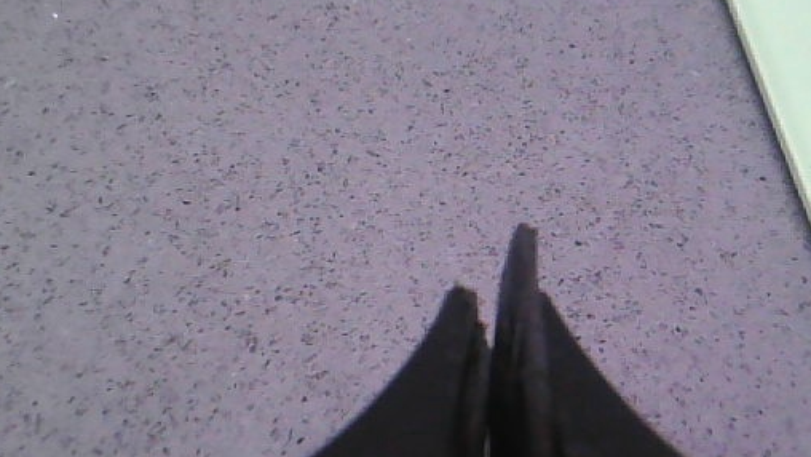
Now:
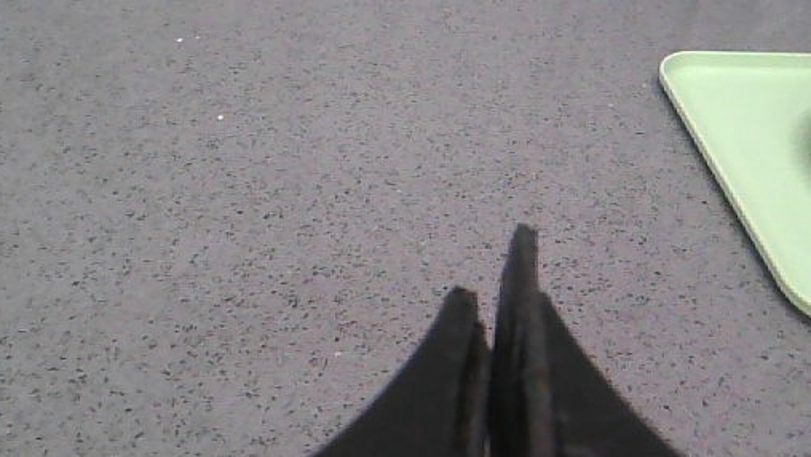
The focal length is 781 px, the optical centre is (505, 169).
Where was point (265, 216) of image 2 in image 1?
[218, 208]
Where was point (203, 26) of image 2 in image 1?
out of view
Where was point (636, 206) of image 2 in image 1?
[677, 186]
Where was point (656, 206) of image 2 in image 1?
[703, 185]
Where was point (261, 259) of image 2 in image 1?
[212, 277]
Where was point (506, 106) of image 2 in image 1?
[523, 24]
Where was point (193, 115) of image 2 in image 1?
[130, 45]
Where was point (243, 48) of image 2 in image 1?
out of view
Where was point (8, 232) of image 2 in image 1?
out of view
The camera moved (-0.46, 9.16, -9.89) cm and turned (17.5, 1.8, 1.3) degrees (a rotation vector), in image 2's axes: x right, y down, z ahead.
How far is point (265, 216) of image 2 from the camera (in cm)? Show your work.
In image 1: (218, 208)
Lens distortion: small
Without the rotation = (218, 208) rotated by (-17.5, -1.8, -1.3) degrees = (173, 469)
Shift in y = 469 - 216 = 253 px
Pixels from centre = 469 - 169 = 300 px
Depth = (focal length * move down - pixels from centre * move ahead) / shift = (781 * 9.16 - 300 * (-9.89)) / 253 = (7153.96 - (-2967)) / 253 = 10120.96 / 253 = 40.0 cm
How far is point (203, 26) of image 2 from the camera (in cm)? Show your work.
In image 1: out of view, so can't triangulate
Depth ~ 55.7 cm
